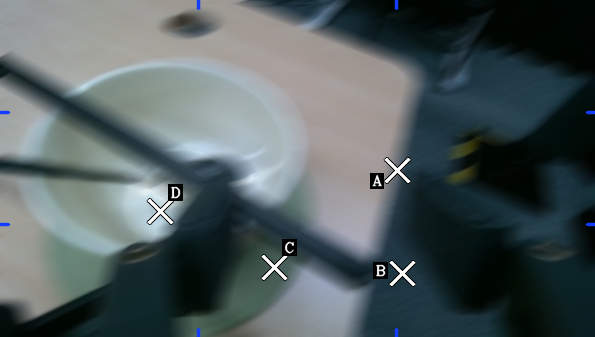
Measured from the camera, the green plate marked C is 18.8 cm away.
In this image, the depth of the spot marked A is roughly 115.4 cm.
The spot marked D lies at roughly 18.5 cm from the camera.
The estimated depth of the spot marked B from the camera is 91.4 cm.
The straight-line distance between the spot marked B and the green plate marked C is 83.7 cm.
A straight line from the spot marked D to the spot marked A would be 107.6 cm long.
